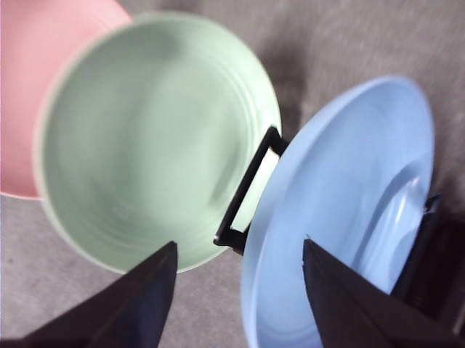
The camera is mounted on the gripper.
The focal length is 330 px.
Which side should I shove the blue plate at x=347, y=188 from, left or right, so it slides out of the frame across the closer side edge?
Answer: left
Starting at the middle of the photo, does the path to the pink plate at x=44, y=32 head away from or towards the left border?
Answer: towards
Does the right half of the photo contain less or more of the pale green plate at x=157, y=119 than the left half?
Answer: less
